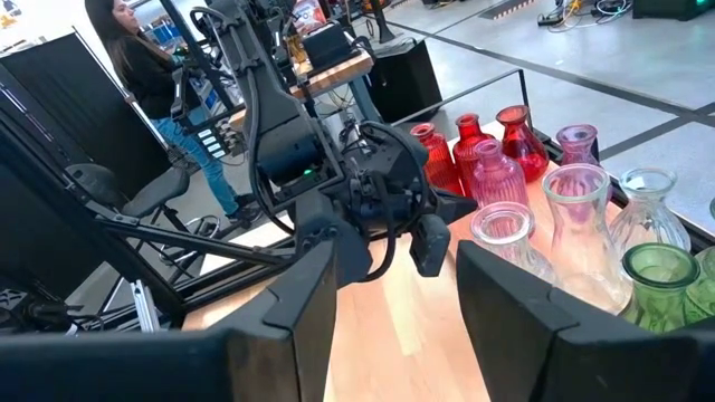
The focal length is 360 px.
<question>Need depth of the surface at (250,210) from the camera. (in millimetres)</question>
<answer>2640 millimetres.</answer>
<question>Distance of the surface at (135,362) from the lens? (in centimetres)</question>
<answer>3.5 centimetres.</answer>
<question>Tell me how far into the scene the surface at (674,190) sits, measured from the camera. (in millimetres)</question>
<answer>1443 millimetres.</answer>
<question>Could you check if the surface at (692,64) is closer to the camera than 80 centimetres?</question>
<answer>No.</answer>
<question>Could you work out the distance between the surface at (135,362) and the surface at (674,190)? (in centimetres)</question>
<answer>192.1 centimetres.</answer>
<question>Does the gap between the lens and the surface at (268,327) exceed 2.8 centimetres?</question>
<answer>Yes.</answer>
